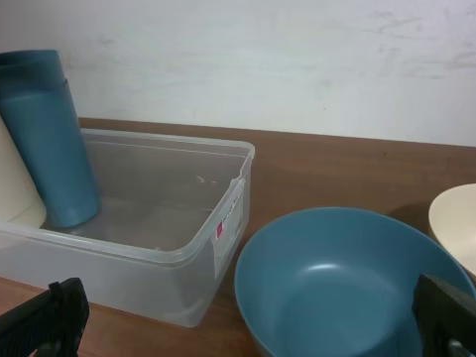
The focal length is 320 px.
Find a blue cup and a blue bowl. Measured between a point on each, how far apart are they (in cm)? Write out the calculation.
Blue cup: pixel (21, 73), depth ≈ 30.1 cm
Blue bowl: pixel (331, 264), depth ≈ 31.2 cm
Offset in the image plane ≈ 34.8 cm
Depth offset = 31.2 − 30.1 = 1.1 cm
Distance = √(offset in the image plane² + depth offset²) = √(34.8² + 1.1²) = 34.8 cm
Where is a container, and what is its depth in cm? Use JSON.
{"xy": [149, 253], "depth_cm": 22.6}
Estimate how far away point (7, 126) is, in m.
0.32
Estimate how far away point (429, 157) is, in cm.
52.2
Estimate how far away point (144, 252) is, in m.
0.23
